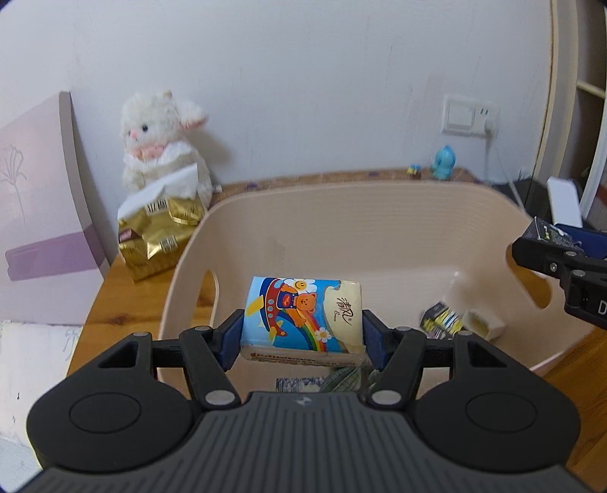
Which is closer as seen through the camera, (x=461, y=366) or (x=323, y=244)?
(x=461, y=366)

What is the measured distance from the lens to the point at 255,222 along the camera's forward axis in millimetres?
258

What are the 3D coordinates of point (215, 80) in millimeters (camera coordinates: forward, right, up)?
(419, -158, 296)

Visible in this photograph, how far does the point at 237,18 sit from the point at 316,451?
54.3 centimetres

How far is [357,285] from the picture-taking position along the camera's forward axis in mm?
146

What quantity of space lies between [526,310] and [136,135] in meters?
0.541

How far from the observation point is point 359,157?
21.69 inches

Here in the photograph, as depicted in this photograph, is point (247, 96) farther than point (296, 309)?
Yes

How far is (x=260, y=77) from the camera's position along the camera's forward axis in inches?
16.91

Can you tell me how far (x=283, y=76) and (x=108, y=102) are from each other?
0.343 metres

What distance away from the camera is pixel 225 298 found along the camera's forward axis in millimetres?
239

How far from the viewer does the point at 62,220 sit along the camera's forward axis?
41.5 cm

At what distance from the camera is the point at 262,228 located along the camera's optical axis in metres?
0.264

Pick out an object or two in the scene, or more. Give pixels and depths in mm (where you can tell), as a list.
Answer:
- crumpled gold bag (156, 233): 324 mm
- colourful tissue pack (304, 313): 136 mm
- purple-white board (38, 212)
- white plush lamb (161, 146): 374 mm
- beige plastic bin (357, 212): 264 mm

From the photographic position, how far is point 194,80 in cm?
41.1

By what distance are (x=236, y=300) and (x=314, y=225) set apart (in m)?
0.104

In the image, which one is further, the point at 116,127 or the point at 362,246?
the point at 116,127

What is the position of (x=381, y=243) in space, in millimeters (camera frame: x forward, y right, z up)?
(285, 79, 4)
